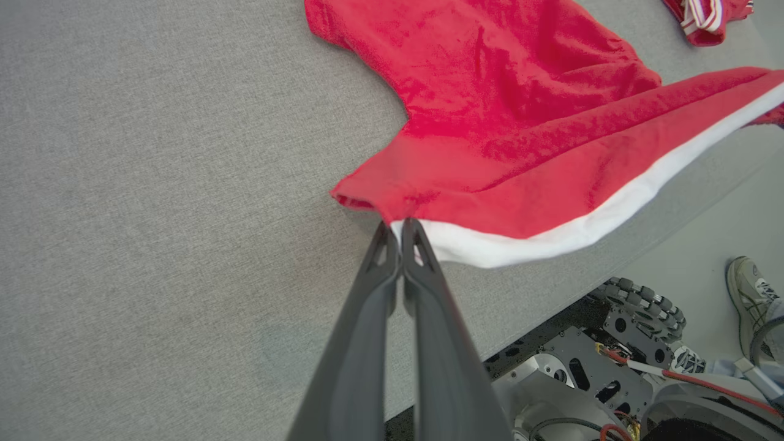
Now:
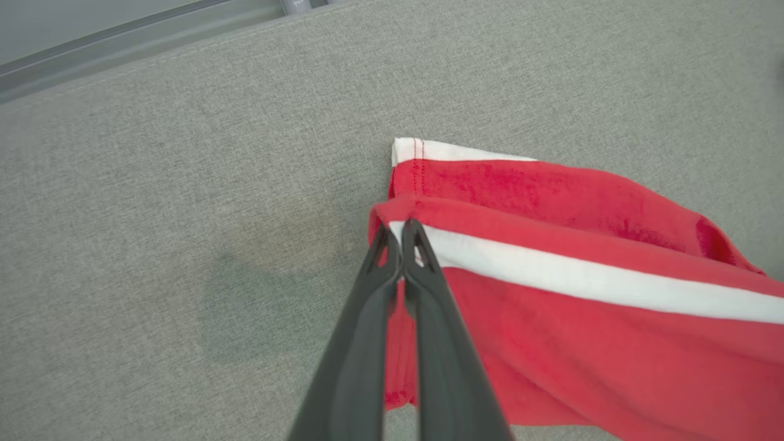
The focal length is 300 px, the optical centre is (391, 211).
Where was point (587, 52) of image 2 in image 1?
out of view
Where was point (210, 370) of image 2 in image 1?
[174, 49]
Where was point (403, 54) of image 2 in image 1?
out of view
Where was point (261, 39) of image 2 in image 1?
out of view
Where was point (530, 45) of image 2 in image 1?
out of view
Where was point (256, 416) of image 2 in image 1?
[201, 78]
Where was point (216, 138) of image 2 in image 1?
out of view
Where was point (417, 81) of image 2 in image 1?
out of view
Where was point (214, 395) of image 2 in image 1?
[175, 63]
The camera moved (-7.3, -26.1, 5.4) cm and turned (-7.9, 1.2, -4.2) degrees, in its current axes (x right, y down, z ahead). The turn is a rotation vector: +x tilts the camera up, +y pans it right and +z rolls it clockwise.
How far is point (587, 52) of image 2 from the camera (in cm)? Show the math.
Same point in image 1: out of view, so can't triangulate
Depth by eye ≈ 22.3 cm
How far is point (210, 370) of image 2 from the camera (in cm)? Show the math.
Same point in image 1: (174, 49)
Lens distortion: too large to triangulate
Depth by eye ≈ 15.7 cm
